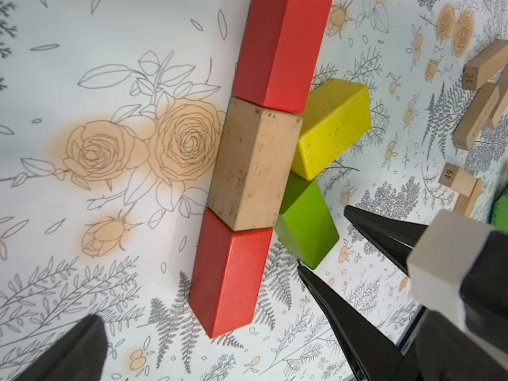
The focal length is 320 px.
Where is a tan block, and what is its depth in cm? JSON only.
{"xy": [255, 164], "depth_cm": 15.6}
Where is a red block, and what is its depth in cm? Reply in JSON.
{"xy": [282, 39], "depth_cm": 14.6}
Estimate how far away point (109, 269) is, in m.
0.158
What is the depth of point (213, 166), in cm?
17.9
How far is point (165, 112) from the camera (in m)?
0.153
